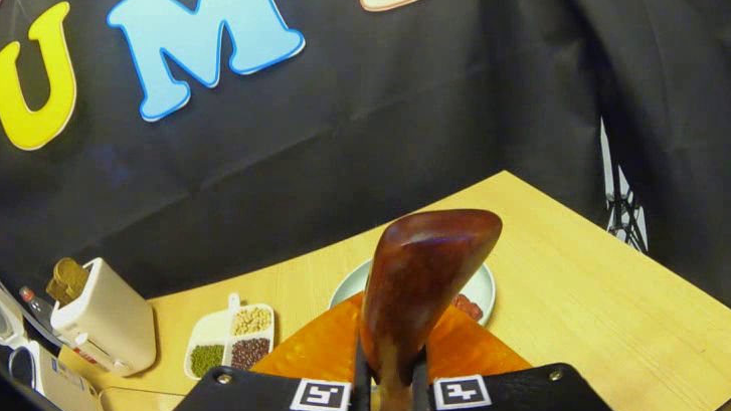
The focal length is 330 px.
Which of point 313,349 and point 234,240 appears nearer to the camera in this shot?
point 313,349

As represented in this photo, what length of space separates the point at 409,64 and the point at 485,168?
292 millimetres

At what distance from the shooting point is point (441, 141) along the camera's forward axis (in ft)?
2.031

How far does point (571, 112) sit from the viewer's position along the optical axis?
1.877ft

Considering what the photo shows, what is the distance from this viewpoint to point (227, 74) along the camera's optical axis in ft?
1.695

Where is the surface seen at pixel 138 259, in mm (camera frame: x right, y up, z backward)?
(-522, -165, -608)

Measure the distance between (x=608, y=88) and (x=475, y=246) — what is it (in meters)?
0.708

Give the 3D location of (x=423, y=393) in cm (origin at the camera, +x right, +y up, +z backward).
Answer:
(1.5, -6.2, -7.7)

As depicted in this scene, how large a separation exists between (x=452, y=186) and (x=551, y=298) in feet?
1.302

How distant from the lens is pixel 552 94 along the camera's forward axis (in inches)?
22.12

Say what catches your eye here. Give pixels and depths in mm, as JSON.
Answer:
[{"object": "wooden table", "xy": [596, 313], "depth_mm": 259}]

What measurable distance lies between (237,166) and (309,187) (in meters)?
0.146

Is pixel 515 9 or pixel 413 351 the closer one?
pixel 413 351

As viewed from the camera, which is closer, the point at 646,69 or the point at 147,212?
the point at 646,69

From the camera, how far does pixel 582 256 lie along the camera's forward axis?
330 mm

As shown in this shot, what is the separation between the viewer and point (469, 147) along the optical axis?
2.072 feet

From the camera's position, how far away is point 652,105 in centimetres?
41.7

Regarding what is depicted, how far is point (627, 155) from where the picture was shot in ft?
1.852
